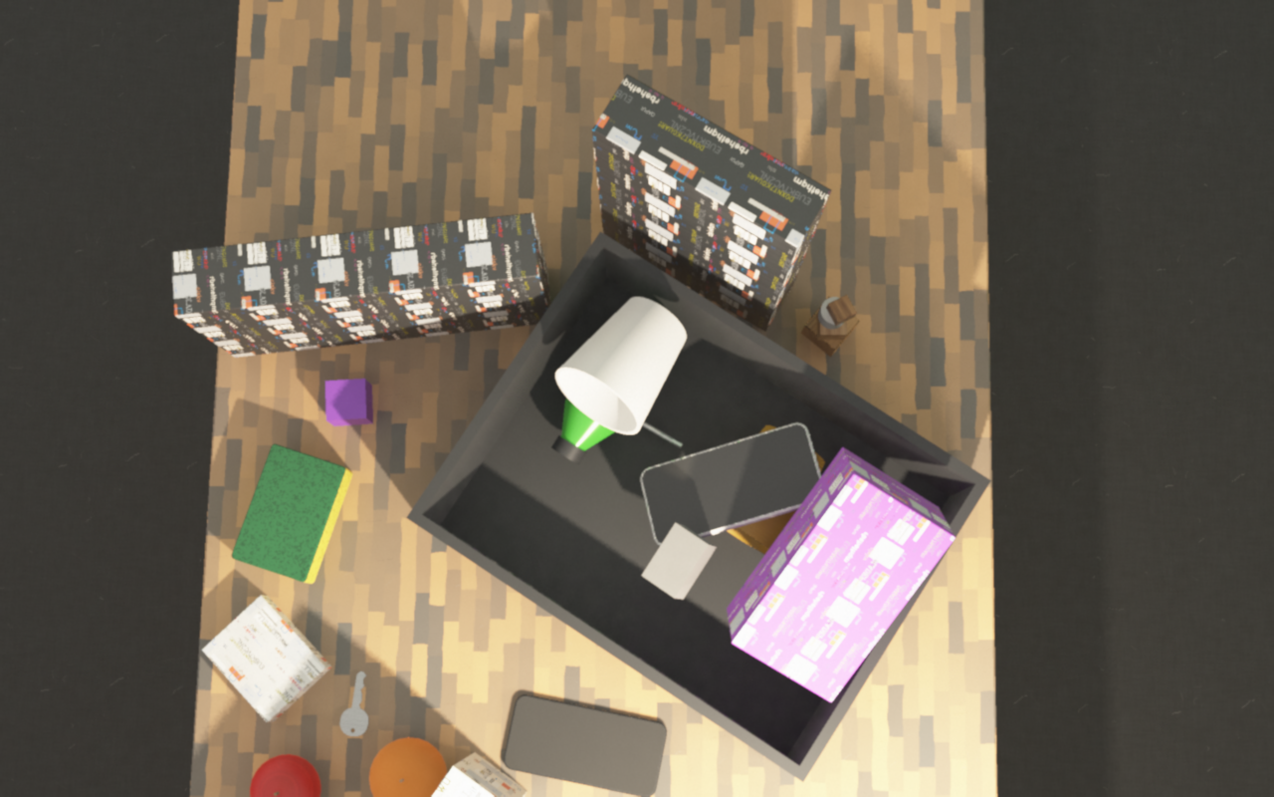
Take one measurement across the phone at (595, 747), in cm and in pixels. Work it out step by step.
Actual span ≈ 13.9 cm
Edges: (510, 730), (661, 761)
Apparent span = sqrt((661 - 510)^2 + (761 - 730)^2) = 154 px
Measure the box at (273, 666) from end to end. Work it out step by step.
Actual span ≈ 9.1 cm
Edges: (233, 621), (300, 696)
Apparent span = sqrt((300 - 233)^2 + (696 - 621)^2) = 101 px
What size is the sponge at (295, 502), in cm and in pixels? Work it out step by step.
Actual span ≈ 11.0 cm
Edges: (271, 571), (313, 456)
Apparent span = sqrt((313 - 271)^2 + (571 - 456)^2) = 122 px
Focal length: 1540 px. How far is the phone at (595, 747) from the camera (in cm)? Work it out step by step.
Distance = focal length * actual span / apparent span = 1540 * 13.9 / 154 = 139.0 cm
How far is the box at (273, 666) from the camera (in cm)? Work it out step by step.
Distance = focal length * actual span / apparent span = 1540 * 9.1 / 101 = 138.8 cm
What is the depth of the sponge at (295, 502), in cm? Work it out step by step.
Distance = focal length * actual span / apparent span = 1540 * 11.0 / 122 = 138.9 cm
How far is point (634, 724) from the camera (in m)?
1.397
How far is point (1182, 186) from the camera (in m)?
2.388
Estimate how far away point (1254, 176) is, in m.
2.389
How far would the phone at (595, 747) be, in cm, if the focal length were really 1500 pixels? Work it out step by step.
Distance = focal length * actual span / apparent span = 1500 * 13.9 / 154 = 135.4 cm
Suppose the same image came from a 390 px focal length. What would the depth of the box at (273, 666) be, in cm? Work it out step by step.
Distance = focal length * actual span / apparent span = 390 * 9.1 / 101 = 35.1 cm
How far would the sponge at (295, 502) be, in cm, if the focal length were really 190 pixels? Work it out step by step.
Distance = focal length * actual span / apparent span = 190 * 11.0 / 122 = 17.1 cm
